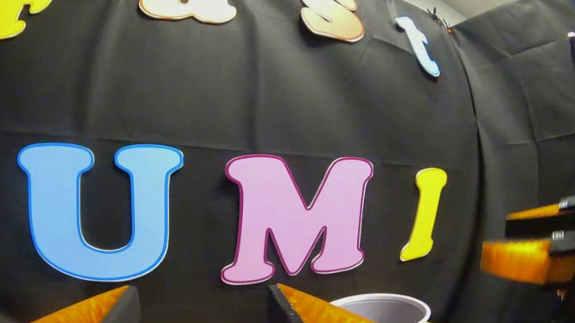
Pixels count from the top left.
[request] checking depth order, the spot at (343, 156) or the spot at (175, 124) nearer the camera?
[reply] The spot at (175, 124).
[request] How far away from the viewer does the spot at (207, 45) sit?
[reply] Approx. 19.3 inches.
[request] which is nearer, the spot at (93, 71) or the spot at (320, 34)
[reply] The spot at (93, 71).
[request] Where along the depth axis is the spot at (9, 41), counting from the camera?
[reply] Approx. 12.2 inches.
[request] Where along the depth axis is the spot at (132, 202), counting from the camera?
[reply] Approx. 16.3 inches.
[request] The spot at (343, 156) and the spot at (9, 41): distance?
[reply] Approx. 31.8 inches.
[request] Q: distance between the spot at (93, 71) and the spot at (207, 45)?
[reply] Approx. 9.1 inches.
